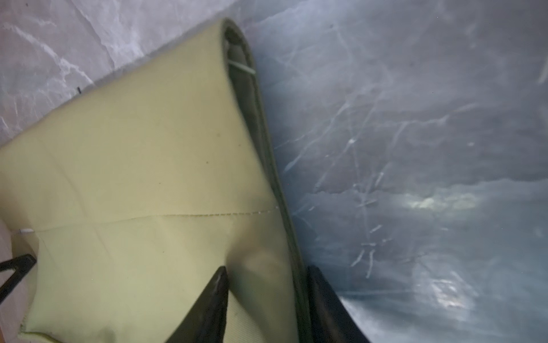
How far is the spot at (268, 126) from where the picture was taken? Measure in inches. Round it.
4 inches
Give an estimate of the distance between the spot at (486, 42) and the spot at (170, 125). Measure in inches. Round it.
5 inches
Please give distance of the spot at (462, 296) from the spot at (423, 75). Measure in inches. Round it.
3 inches
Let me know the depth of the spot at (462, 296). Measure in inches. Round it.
3 inches
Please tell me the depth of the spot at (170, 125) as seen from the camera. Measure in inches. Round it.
4 inches
